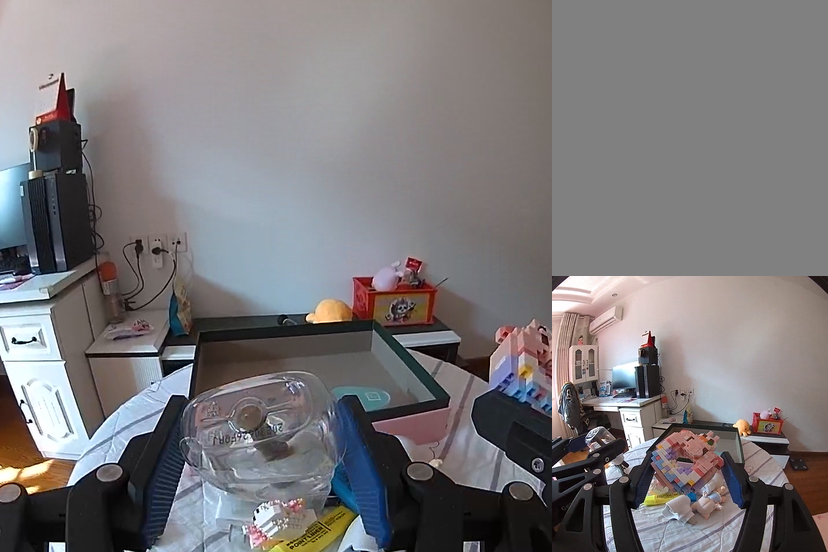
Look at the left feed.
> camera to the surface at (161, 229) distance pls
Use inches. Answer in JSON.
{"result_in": 58.1}
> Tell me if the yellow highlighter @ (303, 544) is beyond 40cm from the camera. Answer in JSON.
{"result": false}
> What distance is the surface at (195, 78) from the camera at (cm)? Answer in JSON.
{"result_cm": 134.6}
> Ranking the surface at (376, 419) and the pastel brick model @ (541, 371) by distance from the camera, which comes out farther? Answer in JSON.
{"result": "surface at (376, 419)"}
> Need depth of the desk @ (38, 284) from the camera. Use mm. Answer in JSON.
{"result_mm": 1005}
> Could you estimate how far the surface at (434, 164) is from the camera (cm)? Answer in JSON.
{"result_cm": 151.8}
